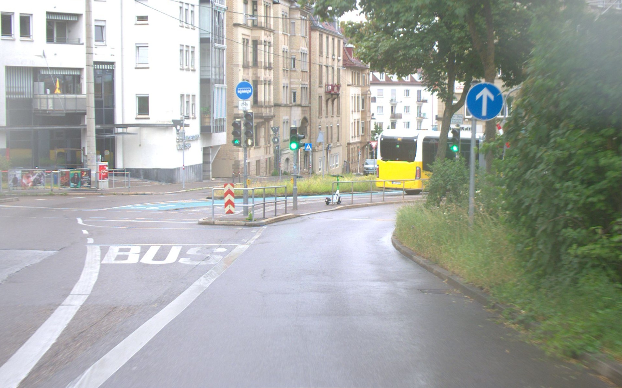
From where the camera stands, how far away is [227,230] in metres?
27.8

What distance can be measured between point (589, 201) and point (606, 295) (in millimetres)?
1084

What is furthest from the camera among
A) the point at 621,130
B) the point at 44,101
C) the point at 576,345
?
the point at 44,101

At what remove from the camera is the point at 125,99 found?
70.9 m

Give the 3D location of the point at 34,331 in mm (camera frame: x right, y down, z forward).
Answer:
(-2656, 1367, 10742)

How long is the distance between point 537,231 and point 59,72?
184 ft

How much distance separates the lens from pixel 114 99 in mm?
70960

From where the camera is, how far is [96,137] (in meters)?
68.5

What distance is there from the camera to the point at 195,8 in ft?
241

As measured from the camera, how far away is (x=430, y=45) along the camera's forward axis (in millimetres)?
27426

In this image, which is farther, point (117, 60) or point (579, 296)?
point (117, 60)

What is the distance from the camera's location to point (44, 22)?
6538 cm

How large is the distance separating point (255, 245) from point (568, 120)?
1148 cm

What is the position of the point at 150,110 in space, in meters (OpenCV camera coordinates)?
(-11.03, -5.48, 77.16)

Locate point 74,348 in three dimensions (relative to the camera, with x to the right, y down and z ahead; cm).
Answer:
(-208, 140, 985)

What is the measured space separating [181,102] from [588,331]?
63.0 m

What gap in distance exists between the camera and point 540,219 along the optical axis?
13.4 m

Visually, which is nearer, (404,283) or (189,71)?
(404,283)

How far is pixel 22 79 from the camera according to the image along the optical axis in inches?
2580

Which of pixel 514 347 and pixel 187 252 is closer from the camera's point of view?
pixel 514 347

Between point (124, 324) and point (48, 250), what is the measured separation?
35.0 feet

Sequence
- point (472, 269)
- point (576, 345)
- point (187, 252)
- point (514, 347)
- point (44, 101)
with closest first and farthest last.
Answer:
point (576, 345)
point (514, 347)
point (472, 269)
point (187, 252)
point (44, 101)

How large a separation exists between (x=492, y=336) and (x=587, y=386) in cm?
221
